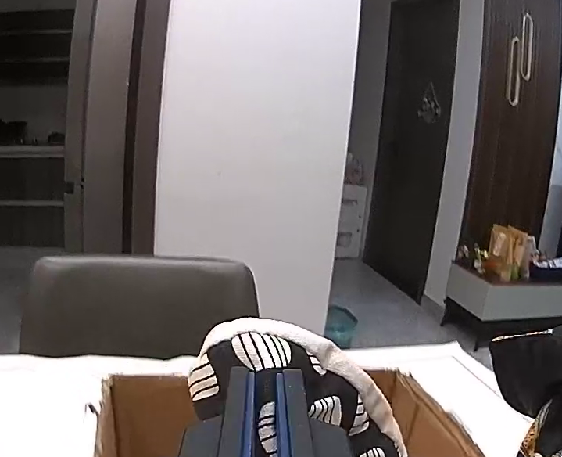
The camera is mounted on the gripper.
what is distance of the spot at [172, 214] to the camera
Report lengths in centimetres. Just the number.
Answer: 143.4
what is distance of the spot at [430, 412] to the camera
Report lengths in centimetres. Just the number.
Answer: 32.3
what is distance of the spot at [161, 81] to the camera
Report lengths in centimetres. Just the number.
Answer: 133.1
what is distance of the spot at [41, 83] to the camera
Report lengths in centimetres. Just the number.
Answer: 321.6
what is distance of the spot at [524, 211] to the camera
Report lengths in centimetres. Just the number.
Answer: 271.7
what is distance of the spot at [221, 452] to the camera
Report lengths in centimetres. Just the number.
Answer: 8.4
